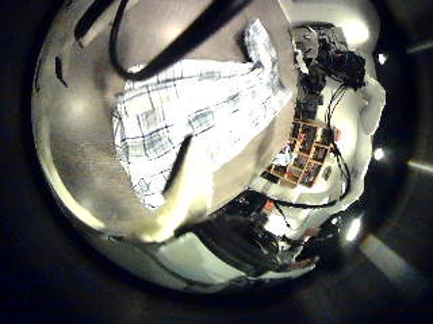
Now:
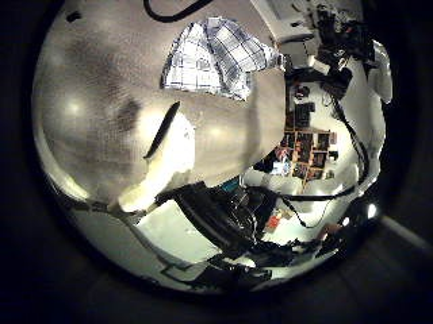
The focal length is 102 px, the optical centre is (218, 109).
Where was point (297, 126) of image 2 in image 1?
[303, 117]
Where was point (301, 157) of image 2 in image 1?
[303, 148]
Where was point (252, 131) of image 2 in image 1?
[260, 155]
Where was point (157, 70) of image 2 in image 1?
hidden
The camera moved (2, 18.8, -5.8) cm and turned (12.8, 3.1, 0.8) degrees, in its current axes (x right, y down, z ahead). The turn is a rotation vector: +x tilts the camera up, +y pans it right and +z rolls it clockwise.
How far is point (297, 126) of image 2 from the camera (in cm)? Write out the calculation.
In image 1: (303, 117)
Lens distortion: too large to triangulate
Estimated depth ≈ 188.2 cm
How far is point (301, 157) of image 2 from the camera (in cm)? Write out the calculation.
In image 1: (303, 148)
Lens distortion: too large to triangulate
Estimated depth ≈ 174.3 cm
